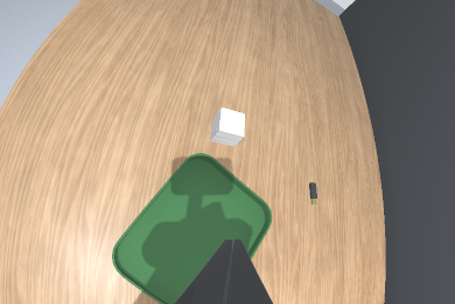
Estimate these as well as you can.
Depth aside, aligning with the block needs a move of 2 centimeters to the left and 3 centimeters up.
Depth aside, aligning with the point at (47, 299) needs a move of 27 centimeters to the left and 17 centimeters down.
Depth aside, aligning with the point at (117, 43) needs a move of 25 centimeters to the left and 20 centimeters up.
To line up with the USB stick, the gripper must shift right.
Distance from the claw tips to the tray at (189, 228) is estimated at 23 centimeters.
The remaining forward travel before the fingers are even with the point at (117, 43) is 30 centimeters.
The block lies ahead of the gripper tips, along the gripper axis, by 26 centimeters.
